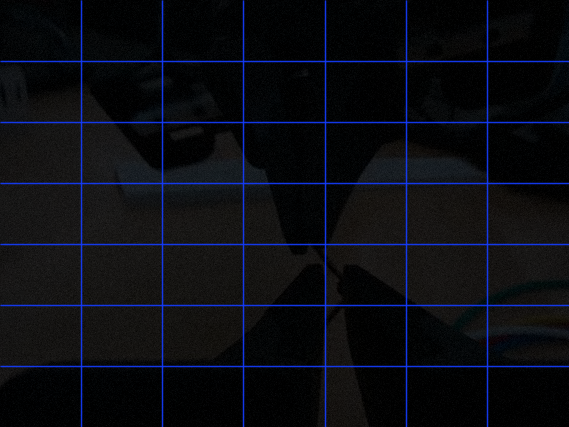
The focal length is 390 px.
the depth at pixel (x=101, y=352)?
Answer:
Approx. 157 mm.
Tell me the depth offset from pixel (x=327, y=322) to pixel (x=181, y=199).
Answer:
Approx. 85 mm.
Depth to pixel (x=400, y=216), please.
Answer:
Approx. 321 mm.
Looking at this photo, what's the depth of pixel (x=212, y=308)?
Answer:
Approx. 190 mm.
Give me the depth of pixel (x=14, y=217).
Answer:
Approx. 223 mm.
